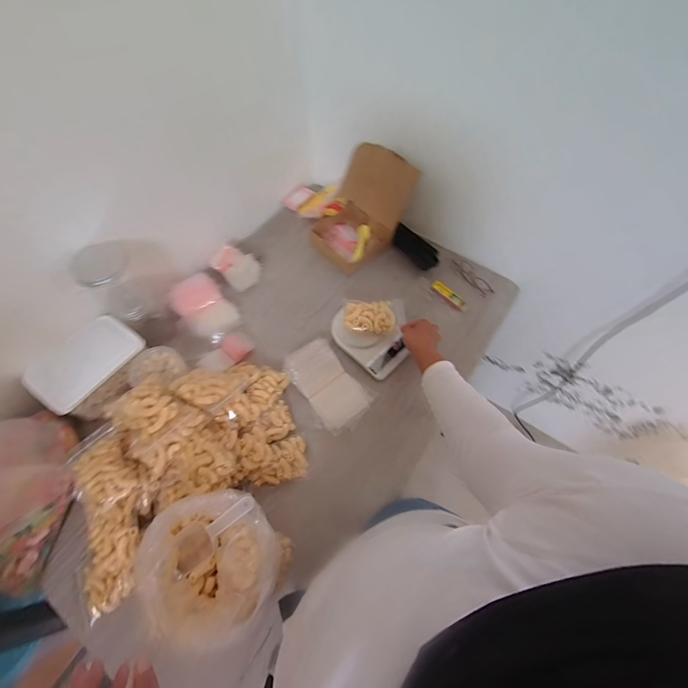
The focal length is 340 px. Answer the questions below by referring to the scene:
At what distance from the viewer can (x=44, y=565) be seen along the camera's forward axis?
56.9 cm

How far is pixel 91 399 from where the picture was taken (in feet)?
2.155

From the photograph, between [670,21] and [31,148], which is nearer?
[670,21]

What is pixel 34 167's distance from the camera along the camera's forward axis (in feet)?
1.983

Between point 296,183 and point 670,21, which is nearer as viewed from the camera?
point 670,21

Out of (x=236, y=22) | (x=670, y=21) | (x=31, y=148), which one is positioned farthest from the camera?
(x=236, y=22)

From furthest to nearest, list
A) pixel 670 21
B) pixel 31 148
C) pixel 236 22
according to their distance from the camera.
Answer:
pixel 236 22 > pixel 31 148 > pixel 670 21

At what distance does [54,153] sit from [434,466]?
0.914 m

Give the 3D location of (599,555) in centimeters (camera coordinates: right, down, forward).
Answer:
(14.4, 11.9, 19.3)

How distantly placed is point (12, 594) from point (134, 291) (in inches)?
20.57

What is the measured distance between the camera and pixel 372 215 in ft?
3.045

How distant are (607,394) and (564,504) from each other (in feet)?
3.418

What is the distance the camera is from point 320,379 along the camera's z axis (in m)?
0.730

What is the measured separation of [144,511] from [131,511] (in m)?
0.024

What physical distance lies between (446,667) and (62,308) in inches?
31.12

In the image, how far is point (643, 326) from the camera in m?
0.814

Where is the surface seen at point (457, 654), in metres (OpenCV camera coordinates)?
(0.061, 0.168, 0.186)

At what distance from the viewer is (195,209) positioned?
82.4 cm

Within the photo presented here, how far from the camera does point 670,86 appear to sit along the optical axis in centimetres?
39.0

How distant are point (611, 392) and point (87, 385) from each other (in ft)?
4.443

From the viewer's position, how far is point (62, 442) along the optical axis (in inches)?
24.09

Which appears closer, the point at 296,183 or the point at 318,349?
the point at 318,349

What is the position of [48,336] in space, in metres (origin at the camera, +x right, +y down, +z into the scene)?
(-0.546, -0.015, 0.632)
